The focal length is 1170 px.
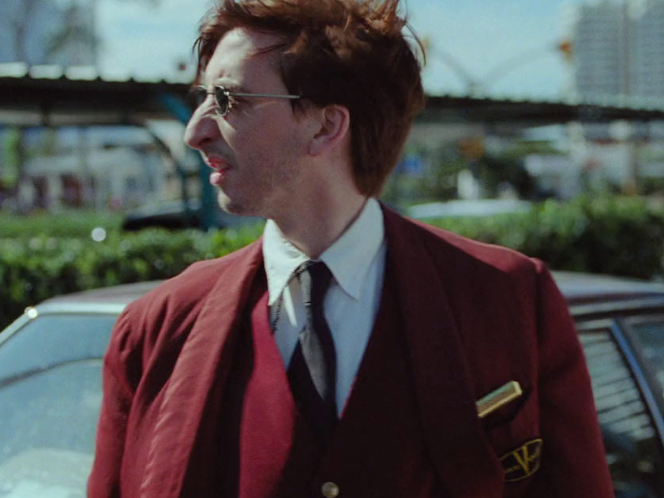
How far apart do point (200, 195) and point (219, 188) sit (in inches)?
285

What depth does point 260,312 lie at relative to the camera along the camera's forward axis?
1869 mm

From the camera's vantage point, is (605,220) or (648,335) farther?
(605,220)

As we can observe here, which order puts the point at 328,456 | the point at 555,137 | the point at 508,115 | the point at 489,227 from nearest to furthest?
the point at 328,456 < the point at 489,227 < the point at 508,115 < the point at 555,137

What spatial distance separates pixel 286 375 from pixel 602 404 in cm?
145

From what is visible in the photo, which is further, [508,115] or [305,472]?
[508,115]

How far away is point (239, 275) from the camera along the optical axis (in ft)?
6.27

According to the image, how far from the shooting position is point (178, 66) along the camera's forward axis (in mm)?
9271

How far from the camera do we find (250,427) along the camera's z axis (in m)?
1.77

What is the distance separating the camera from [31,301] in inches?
205

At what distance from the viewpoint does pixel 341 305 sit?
6.14 ft

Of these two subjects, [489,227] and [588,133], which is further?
[588,133]

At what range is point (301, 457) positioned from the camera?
174cm

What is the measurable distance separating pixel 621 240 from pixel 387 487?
8.08m

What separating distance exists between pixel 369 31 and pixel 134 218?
1288 cm

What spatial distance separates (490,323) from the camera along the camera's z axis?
5.97 ft

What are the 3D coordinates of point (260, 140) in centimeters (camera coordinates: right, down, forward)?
(-11, -17, 185)

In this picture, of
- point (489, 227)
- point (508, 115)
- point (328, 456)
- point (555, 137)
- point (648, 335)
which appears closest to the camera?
point (328, 456)

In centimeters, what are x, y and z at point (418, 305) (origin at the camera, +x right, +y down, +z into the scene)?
(13, 9, 179)

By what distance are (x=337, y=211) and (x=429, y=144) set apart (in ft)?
41.7

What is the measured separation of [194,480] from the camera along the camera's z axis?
175cm

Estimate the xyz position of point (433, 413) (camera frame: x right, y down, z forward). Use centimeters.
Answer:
(15, 24, 173)

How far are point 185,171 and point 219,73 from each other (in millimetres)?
10622
